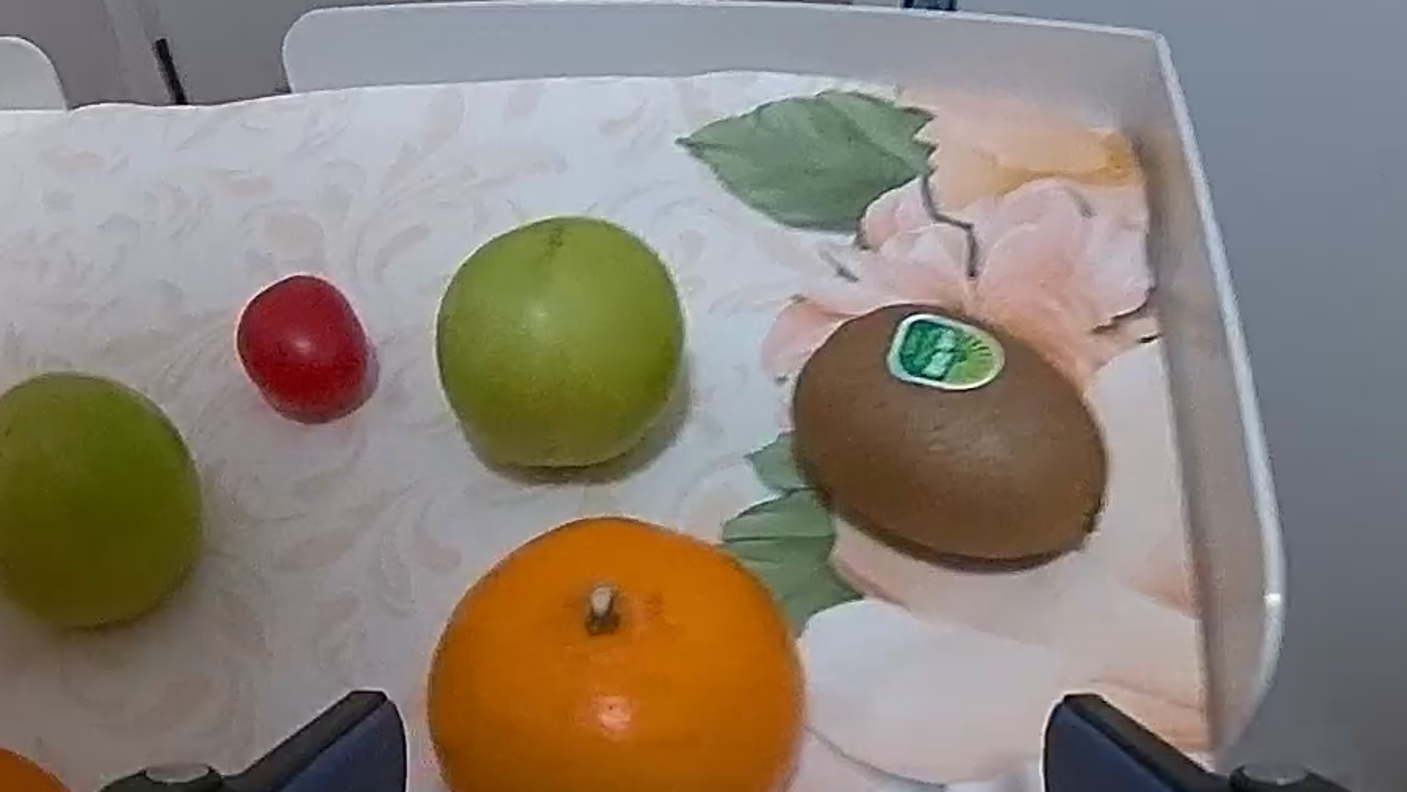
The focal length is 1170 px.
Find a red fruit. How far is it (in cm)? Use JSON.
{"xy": [305, 349], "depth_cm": 25.6}
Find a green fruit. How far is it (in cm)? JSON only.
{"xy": [79, 484], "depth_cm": 20.1}
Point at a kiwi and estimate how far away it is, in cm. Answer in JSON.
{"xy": [939, 435], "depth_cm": 21.2}
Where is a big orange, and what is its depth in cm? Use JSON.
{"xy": [618, 689], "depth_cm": 16.5}
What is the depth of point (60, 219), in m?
0.333
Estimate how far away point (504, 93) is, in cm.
34.4
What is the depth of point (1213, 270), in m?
0.227
